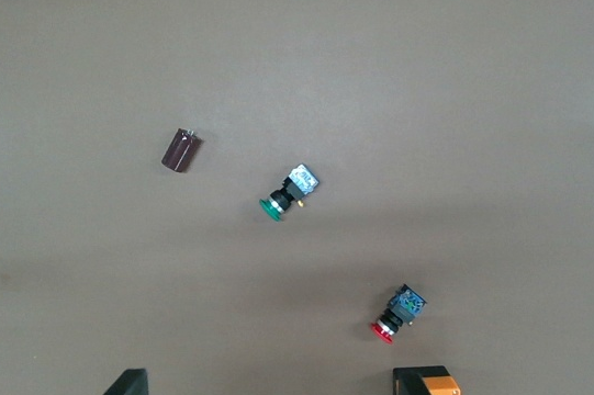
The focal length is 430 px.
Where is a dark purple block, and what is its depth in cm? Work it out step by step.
Position in the image: (186, 143)
Endpoints: (172, 169), (192, 132)
Span in pixels = √((192 − 172)² + (169 − 132)²) = 42 px
Physical span ≈ 5.5 cm
Distance = focal length × physical span / span in pixels = 430 × 5.5 / 42 = 56.3 cm
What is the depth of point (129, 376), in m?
0.148
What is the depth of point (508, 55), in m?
0.538
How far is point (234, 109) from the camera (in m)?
0.557
